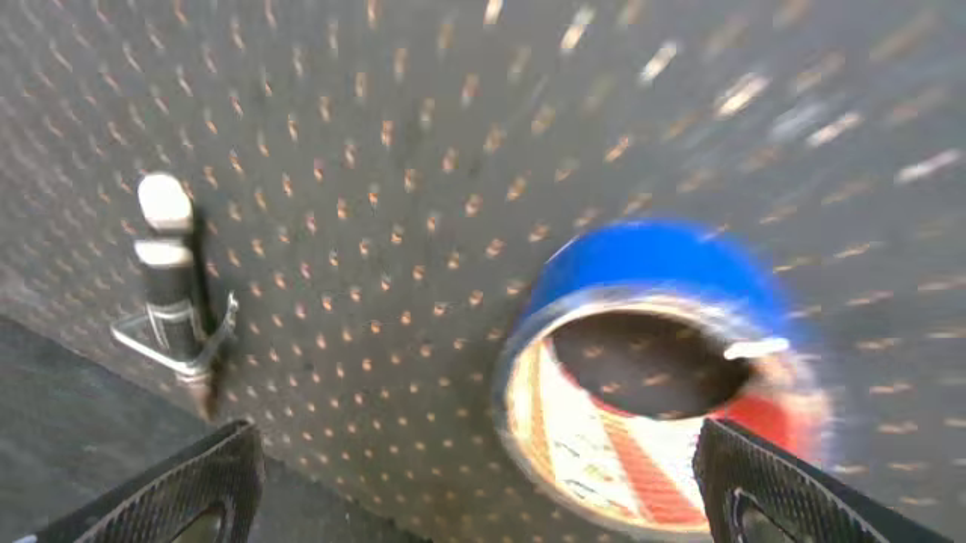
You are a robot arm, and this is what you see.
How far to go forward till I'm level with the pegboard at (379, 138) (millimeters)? 113 millimeters
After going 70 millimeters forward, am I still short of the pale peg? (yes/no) no
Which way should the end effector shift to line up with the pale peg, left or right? right
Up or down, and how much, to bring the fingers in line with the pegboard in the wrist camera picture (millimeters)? up: 32 millimeters
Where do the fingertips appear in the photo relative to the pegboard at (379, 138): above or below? below
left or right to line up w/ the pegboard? left
